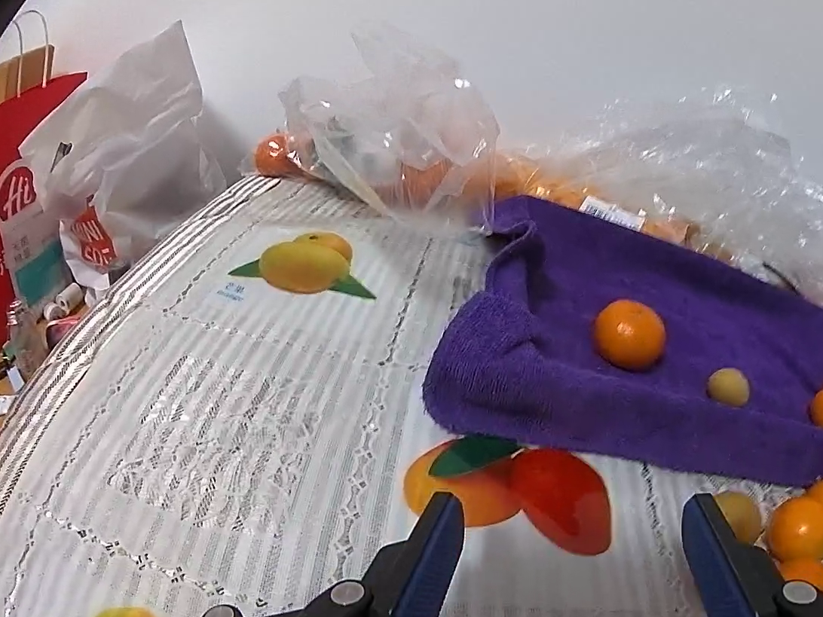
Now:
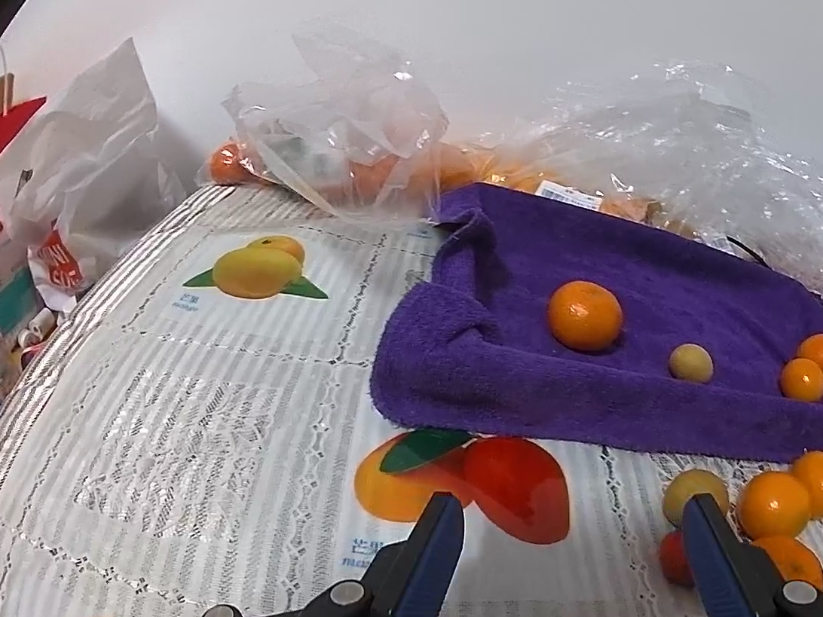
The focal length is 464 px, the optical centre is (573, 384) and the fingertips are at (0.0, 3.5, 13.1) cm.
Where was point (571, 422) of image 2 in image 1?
[616, 438]
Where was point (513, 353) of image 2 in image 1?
[566, 369]
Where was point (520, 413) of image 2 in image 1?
[568, 426]
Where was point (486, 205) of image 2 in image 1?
[535, 218]
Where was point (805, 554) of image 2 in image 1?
out of view
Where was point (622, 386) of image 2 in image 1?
[665, 406]
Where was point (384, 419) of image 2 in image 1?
[435, 424]
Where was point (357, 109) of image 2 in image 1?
[413, 113]
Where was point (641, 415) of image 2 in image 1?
[681, 435]
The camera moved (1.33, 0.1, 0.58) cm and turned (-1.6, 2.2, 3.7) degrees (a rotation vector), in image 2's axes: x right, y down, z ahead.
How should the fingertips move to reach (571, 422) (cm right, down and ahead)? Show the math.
In image 1: (616, 438)
Lens distortion: small
Without the rotation = (616, 438) rotated by (1.6, -2.2, -3.7) degrees = (601, 422)
Disparity in x = 601 - 571 = 30 px
Pixels from centre = 601 - 573 = 28 px
Depth = (focal length × move right - pixels from centre × move ahead) / disparity = (464 × 1.33 - 28 × 0.58) / 30 = (617.12 - 16.24) / 30 = 600.88 / 30 = 20.0 cm
Right of the camera = (x - centre x) × depth / focal length = (571 - 573) × 20.0 / 464 = -0.1 cm
Down from the camera = (y - centre y) × depth / focal length = (422 - 384) × 20.0 / 464 = 1.6 cm
From the fingertips = (right, down, depth) - fingertips = (-0.1, 1.6, 20.0) - (0.0, 3.5, 13.1) = (-0.1, -1.9, 6.9) cm
Between the fingers? no
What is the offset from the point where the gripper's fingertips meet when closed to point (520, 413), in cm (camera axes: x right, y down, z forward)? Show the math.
In image 1: (568, 426)
Lens distortion: small
Without the rotation = (568, 426) rotated by (1.6, -2.2, -3.7) degrees = (553, 414)
Disparity in x = 553 - 520 = 33 px
Pixels from centre = 553 - 573 = -20 px
Depth = (focal length × move right - pixels from centre × move ahead) / disparity = (464 × 1.33 - (-20) × 0.58) / 33 = (617.12 - (-11.6)) / 33 = 628.72 / 33 = 19.1 cm
Right of the camera = (x - centre x) × depth / focal length = (520 - 573) × 19.1 / 464 = -2.2 cm
Down from the camera = (y - centre y) × depth / focal length = (413 - 384) × 19.1 / 464 = 1.2 cm
From the fingertips = (right, down, depth) - fingertips = (-2.2, 1.2, 19.1) - (0.0, 3.5, 13.1) = (-2.2, -2.3, 6.0) cm
Between the fingers? no
